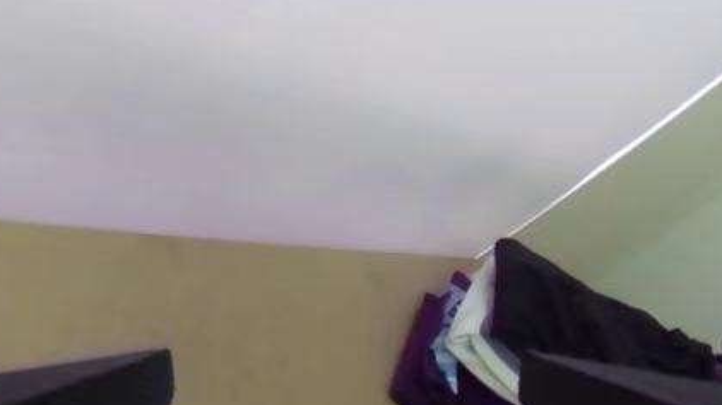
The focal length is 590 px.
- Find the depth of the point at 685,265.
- Somewhere near 188.6 centimeters.
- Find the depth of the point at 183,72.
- Somewhere near 58.0 centimeters.
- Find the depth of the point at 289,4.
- Somewhere near 55.7 centimeters.
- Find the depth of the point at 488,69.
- Somewhere near 76.5 centimeters.
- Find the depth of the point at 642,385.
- Somewhere near 7.4 centimeters.
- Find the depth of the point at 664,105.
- Somewhere near 105.3 centimeters.
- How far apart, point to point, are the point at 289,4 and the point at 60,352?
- I'd say 38.8 centimeters.
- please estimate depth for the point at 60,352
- Depth: 43.6 centimeters.
